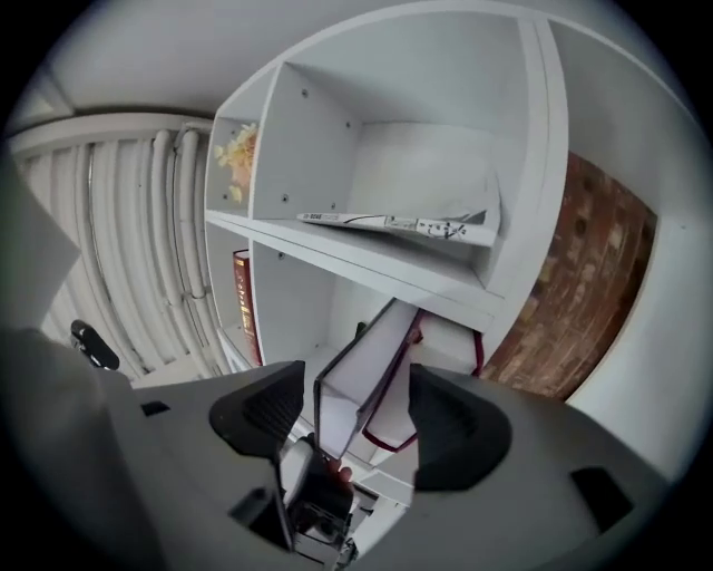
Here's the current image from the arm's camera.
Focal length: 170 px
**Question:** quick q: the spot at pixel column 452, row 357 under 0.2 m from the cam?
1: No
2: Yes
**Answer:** 2

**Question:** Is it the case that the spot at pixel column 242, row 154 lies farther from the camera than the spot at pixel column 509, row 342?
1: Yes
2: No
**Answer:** 2

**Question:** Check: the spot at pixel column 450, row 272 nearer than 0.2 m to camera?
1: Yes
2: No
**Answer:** 1

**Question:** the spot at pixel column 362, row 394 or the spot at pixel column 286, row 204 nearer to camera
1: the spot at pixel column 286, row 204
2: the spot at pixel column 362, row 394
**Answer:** 2

